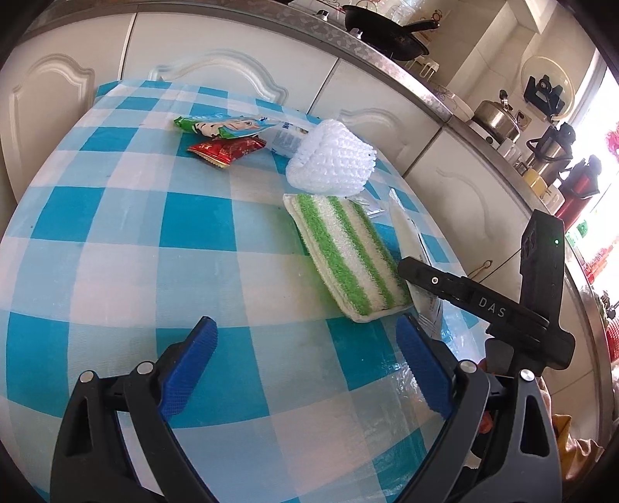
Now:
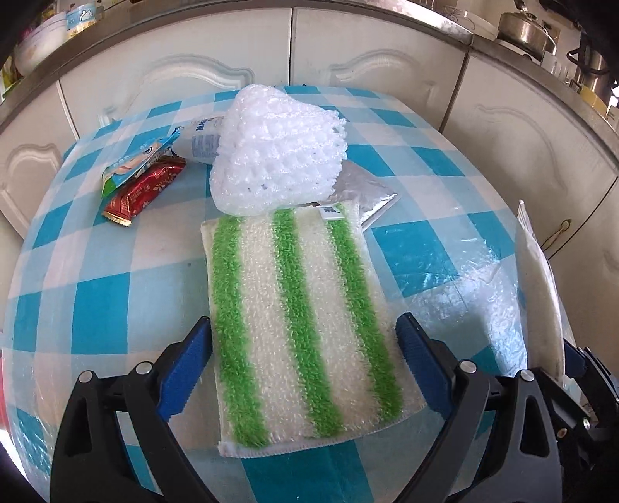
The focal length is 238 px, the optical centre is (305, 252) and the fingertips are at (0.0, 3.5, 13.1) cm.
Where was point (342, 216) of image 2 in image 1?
[362, 211]
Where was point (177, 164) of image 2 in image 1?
[260, 143]
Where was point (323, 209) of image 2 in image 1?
[352, 202]
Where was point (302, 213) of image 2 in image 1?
[343, 201]
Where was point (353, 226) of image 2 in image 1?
[368, 218]
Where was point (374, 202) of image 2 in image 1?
[374, 209]
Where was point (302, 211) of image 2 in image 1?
[342, 200]
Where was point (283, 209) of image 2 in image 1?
[332, 196]
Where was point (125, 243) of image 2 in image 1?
[220, 179]
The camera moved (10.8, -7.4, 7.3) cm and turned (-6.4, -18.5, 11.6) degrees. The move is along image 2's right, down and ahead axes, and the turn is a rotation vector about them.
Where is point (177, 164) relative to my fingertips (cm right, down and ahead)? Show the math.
Same point in image 1: (260, 143)
Lens distortion: too large to triangulate
Depth by eye ~ 16.9 cm
Right of the camera ~ -10.8 cm
Down from the camera ~ -7.4 cm
Offset = (right, down, depth) - fingertips = (-10.8, -7.4, 16.9) - (0.0, 3.5, 13.1) = (-10.8, -10.9, 3.8) cm
Would closing now pinch that exact spot? no
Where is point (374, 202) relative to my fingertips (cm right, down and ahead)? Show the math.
Same point in image 1: (374, 209)
Lens distortion: small
Corrected for the turn = (374, 209) rotated by (6.4, 18.5, -11.6) degrees = (457, 147)
Shift in x = 457 - 374 = 83 px
Pixels from centre = 457 - 305 = 152 px
Depth = (focal length * move right - pixels from centre * move ahead) / shift = (238 * 10.8 - 152 * 7.3) / 83 = (2570.4 - 1109.6) / 83 = 1460.8 / 83 = 17.6 cm
Right of the camera ~ 5.3 cm
Down from the camera ~ -3.9 cm
Offset = (right, down, depth) - fingertips = (5.3, -3.9, 17.6) - (0.0, 3.5, 13.1) = (5.3, -7.4, 4.5) cm
Would closing now pinch that exact spot? no
